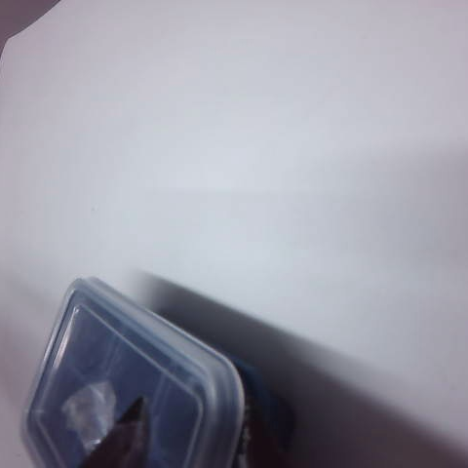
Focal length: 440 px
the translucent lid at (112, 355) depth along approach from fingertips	5 cm.
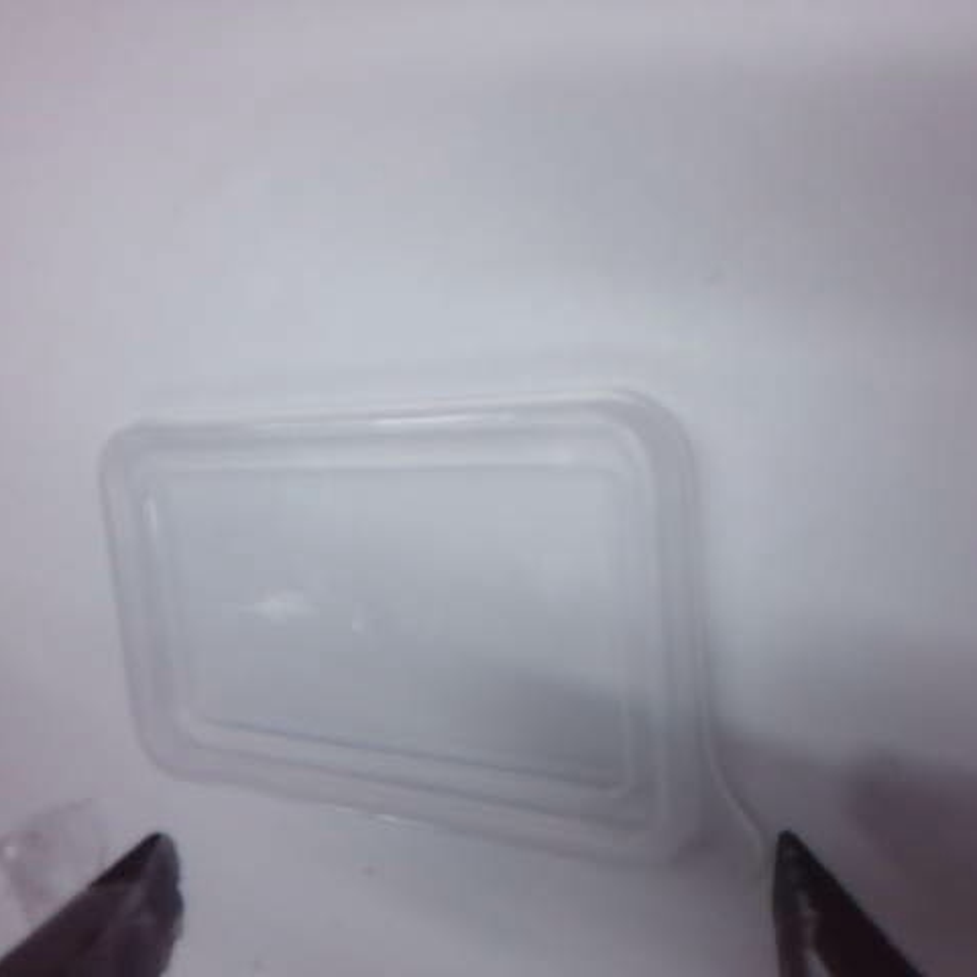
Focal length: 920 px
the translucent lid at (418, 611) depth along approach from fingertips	6 cm.
